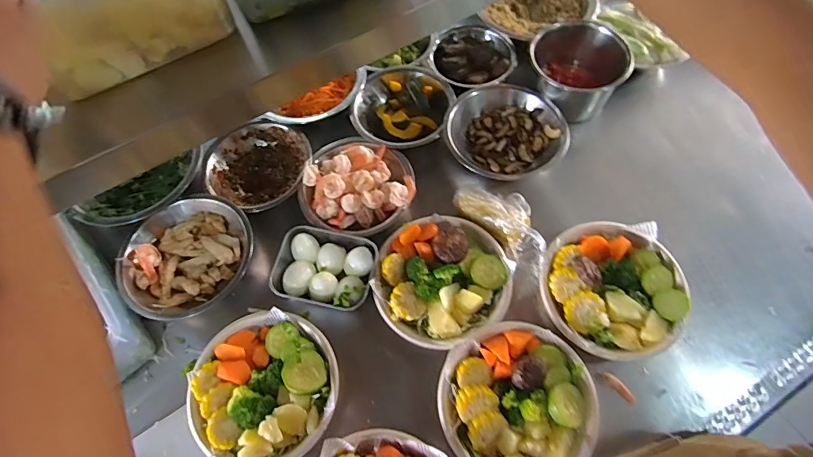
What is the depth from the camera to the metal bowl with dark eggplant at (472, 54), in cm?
76.6
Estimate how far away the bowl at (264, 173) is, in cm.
69.6
